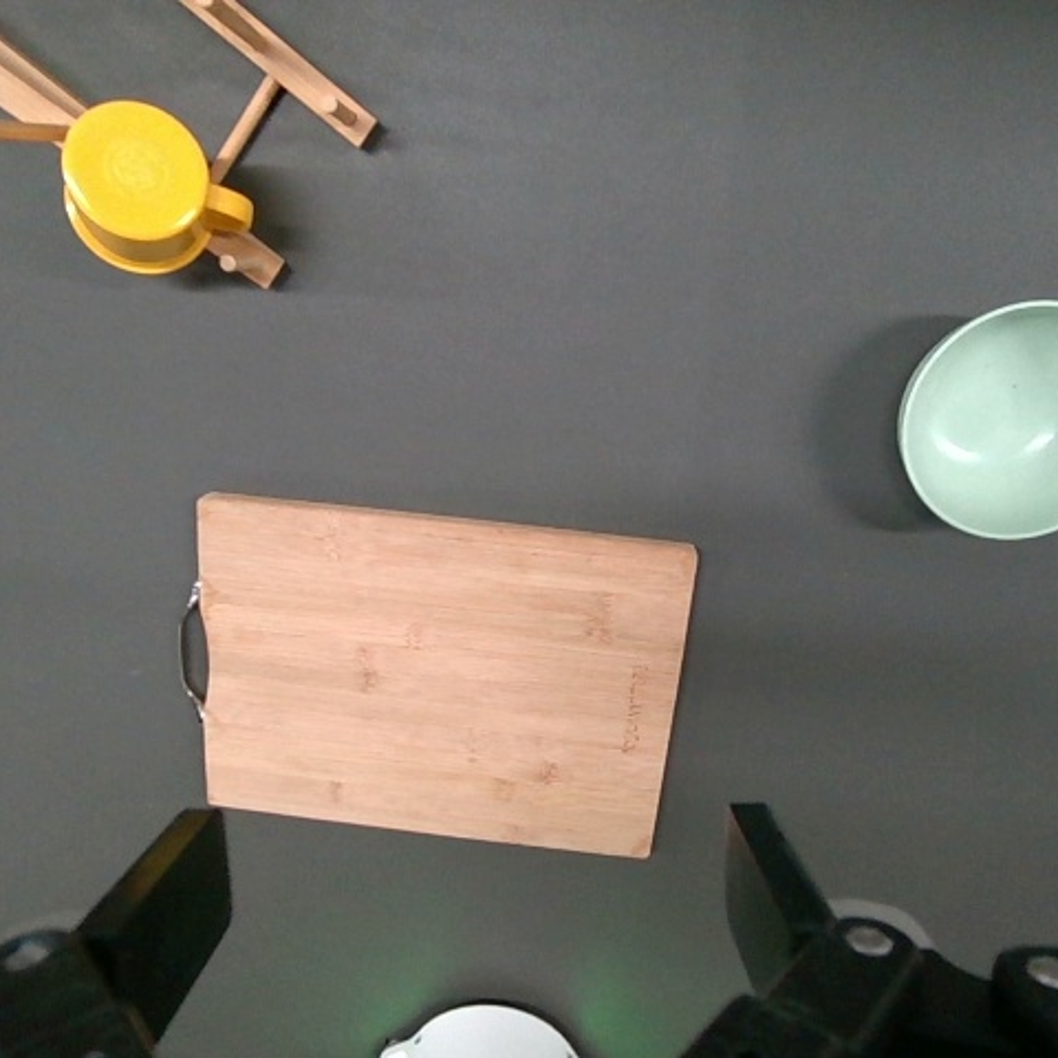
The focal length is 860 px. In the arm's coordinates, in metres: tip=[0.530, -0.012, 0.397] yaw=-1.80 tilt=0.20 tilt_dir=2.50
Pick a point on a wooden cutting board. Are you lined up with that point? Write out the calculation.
Wooden cutting board: pixel (426, 673)
Where the gripper would land: (566, 467)
Offset right in the image ≈ -0.097 m
Offset up in the image ≈ -0.142 m
Image right, in the arm's axes = (cos(yaw), sin(yaw)) = (cos(-1.80), sin(-1.80)) = (-0.227, -0.974)
Image up, in the arm's axes = (-sin(yaw), cos(yaw)) = (0.974, -0.227)
Move = offset right × image right + offset up × image up = -0.097 × (-0.227, -0.974) + (-0.142) × (0.974, -0.227) = (-0.116, 0.127) m
Goal = tip + move = (0.530, -0.012) + (-0.116, 0.127) = (0.414, 0.115) m
Length of the move = √((-0.116)² + 0.127²) = 0.172 m
Lined up (within 0.02 m)? 0.172 ≥ 0.02, so no
